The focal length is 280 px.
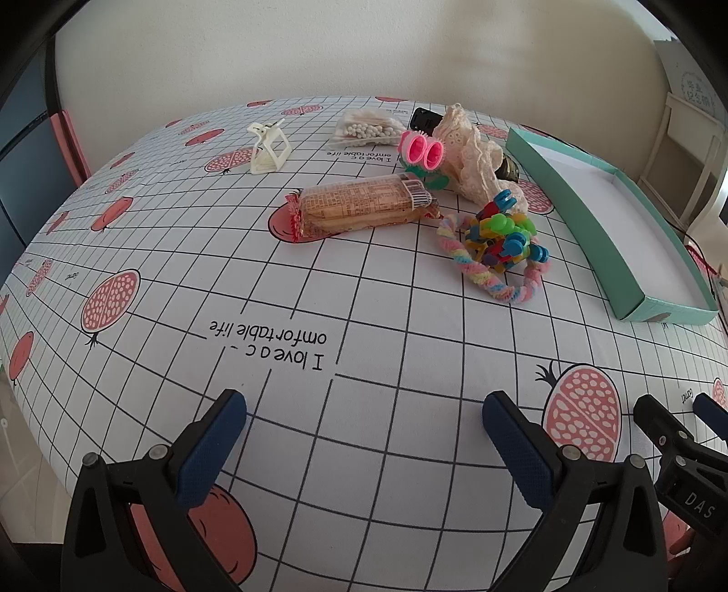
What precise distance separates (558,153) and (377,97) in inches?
13.81

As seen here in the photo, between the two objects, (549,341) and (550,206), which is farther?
(550,206)

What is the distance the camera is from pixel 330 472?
0.099 meters

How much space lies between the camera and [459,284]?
0.154 m

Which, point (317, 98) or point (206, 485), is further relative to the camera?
point (317, 98)

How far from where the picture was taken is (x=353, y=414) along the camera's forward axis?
0.371 feet

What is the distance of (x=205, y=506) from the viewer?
85 millimetres

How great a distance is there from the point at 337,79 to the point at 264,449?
692mm

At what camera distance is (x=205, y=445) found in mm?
71

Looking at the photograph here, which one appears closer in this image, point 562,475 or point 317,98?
point 562,475

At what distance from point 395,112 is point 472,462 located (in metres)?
0.475

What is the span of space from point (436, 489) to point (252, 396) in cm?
9.0

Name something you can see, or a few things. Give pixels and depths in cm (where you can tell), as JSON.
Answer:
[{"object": "lace scrunchie", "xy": [473, 155]}, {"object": "pink roller", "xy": [429, 153], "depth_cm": 15.6}, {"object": "wrapped biscuit pack", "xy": [364, 205], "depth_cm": 16.1}]

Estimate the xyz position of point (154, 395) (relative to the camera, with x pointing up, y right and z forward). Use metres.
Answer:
(-0.044, -0.111, 0.113)

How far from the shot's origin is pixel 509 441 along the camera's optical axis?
82mm

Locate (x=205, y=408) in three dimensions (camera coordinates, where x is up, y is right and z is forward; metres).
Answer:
(-0.045, -0.074, 0.112)

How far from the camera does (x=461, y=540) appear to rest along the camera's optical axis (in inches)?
3.14

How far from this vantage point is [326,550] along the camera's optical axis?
0.260ft
